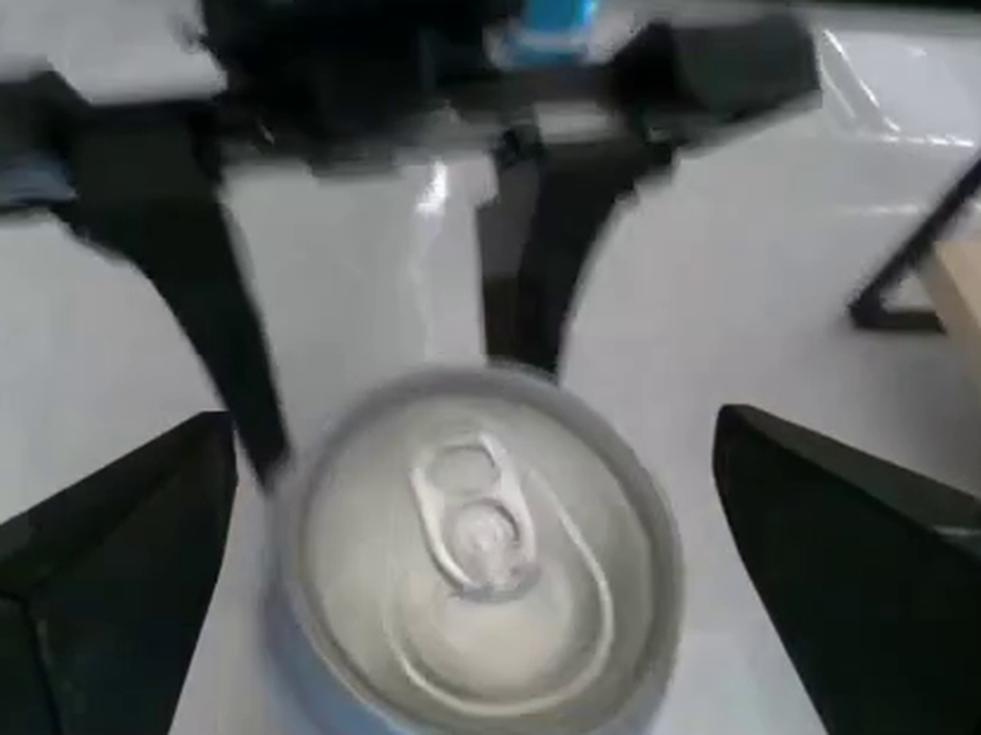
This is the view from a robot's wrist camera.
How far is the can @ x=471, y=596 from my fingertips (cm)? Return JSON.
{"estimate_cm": 2.7}
